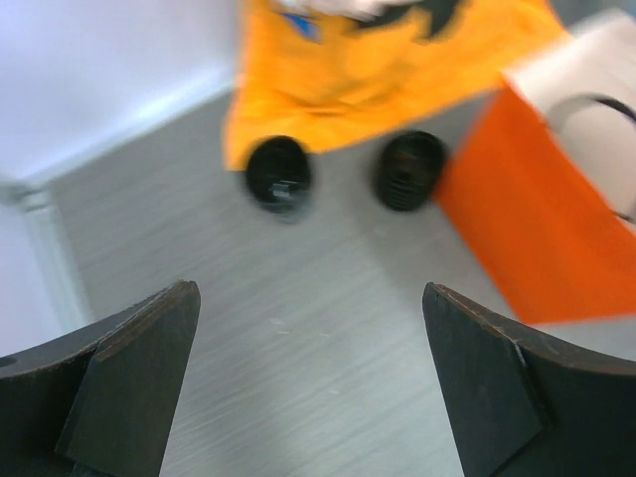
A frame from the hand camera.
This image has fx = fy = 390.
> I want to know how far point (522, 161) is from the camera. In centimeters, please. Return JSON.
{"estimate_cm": 33.1}
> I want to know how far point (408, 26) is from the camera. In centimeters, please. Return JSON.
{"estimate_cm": 45.5}
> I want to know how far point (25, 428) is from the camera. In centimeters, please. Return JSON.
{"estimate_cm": 6.1}
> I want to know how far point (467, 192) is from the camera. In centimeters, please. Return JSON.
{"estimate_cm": 45.1}
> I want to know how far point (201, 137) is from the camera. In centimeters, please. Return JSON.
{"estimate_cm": 61.7}
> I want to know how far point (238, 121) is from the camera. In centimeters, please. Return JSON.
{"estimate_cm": 60.3}
